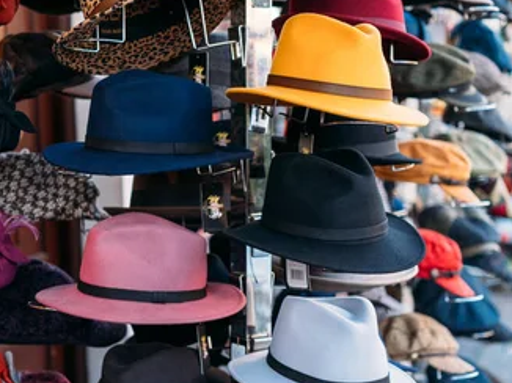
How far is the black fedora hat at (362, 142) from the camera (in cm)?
262.7
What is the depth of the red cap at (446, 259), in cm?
378.5
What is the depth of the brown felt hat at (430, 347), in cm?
346.5
